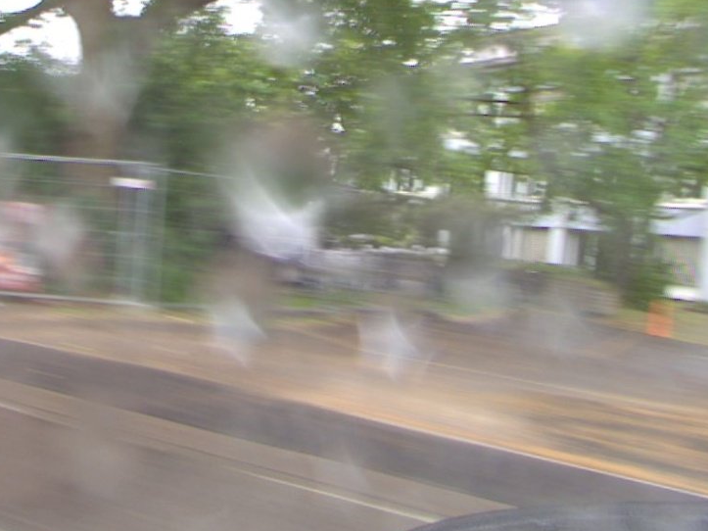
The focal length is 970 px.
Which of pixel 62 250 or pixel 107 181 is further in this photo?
pixel 107 181

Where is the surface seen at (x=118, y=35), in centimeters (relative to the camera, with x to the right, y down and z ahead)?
(-357, -337, 1425)

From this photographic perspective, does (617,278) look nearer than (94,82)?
No

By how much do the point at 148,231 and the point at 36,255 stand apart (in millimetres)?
2706

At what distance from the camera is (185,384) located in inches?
339

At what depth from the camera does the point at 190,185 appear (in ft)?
52.9

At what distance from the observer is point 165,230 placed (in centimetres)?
1457

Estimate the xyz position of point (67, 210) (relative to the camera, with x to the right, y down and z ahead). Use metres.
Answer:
(-4.15, -0.77, 13.51)

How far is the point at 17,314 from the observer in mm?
11792

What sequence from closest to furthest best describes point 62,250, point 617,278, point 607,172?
1. point 62,250
2. point 607,172
3. point 617,278

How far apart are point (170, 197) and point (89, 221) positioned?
5.52ft

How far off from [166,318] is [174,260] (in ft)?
7.39

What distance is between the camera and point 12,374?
26.5ft

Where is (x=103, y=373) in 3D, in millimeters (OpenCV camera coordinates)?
(-2258, 943, 8493)

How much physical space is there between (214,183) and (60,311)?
11.7 feet

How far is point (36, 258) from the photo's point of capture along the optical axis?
41.3 feet

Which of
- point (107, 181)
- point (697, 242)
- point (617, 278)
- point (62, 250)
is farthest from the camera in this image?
point (697, 242)

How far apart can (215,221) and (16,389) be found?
768cm

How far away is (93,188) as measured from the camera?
13831 millimetres

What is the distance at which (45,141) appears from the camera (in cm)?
1385

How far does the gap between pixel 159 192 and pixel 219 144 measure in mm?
1203

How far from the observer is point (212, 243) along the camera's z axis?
15177mm

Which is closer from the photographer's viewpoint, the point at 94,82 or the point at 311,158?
the point at 94,82
